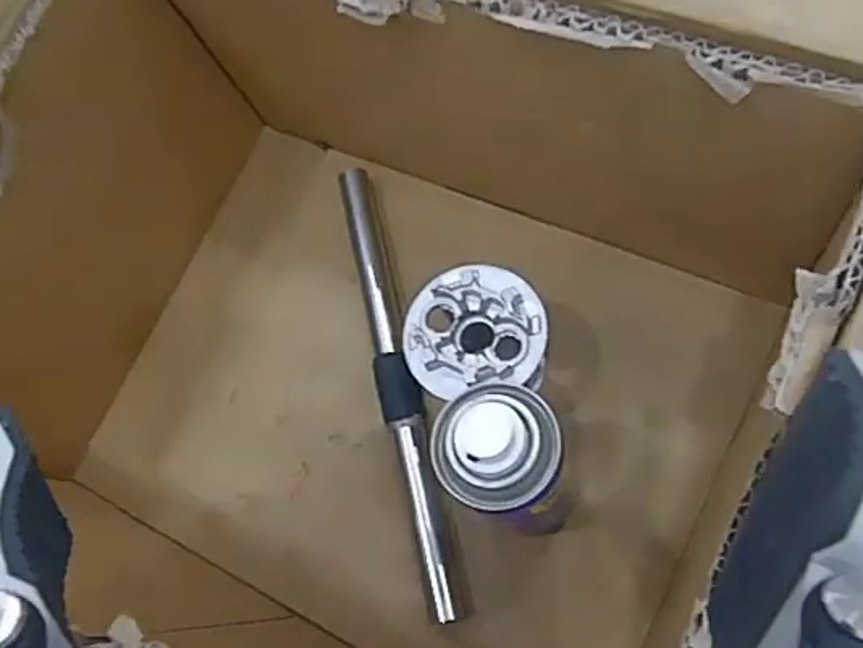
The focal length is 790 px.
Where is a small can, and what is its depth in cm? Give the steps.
Position in the image: (498, 448)
Edge pixels: (489, 383), (506, 521)
Apparent size = sqrt((506 - 489)**2 + (521 - 383)**2) = 139 px
True size ~ 4.5 cm
Depth = focal length * true size / apparent size = 790 * 4.5 / 139 = 25.6 cm
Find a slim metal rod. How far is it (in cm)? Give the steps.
Position in the image: (404, 417)
Edge pixels: (347, 170), (452, 622)
Apparent size = sqrt((452 - 347)**2 + (622 - 170)**2) = 464 px
True size ~ 21.9 cm
Depth = focal length * true size / apparent size = 790 * 21.9 / 464 = 37.3 cm
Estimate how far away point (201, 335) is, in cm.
41.1
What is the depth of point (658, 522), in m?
0.33
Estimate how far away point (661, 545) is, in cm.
32.8
